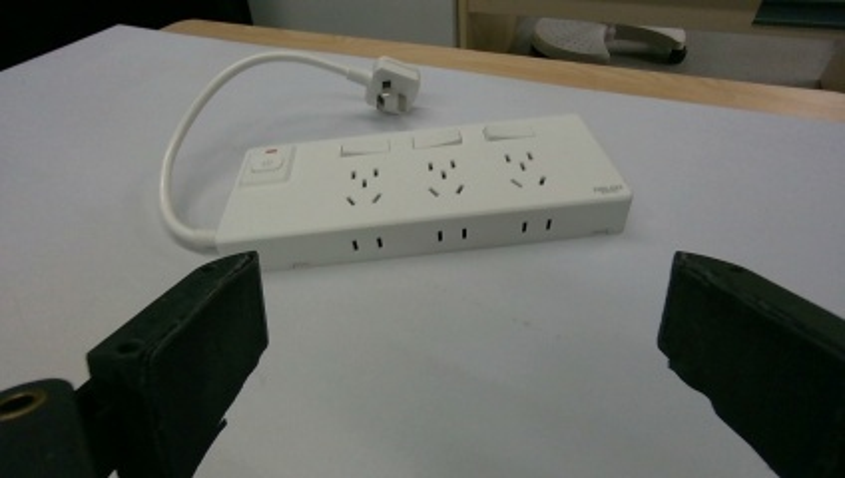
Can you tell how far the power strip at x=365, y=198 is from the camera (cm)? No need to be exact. about 23 cm
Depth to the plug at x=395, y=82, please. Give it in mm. about 319 mm
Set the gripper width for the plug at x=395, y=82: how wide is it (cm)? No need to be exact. about 3 cm
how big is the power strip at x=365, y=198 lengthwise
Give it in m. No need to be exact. about 0.21 m
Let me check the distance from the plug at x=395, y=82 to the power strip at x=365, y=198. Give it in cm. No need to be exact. about 13 cm
